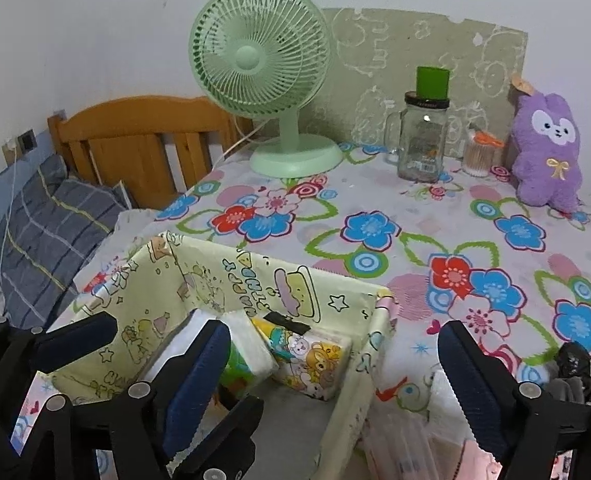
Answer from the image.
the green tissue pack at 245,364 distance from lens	18 cm.
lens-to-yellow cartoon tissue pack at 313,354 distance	21 cm.
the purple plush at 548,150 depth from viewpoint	38 cm.
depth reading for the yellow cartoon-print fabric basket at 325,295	21 cm.
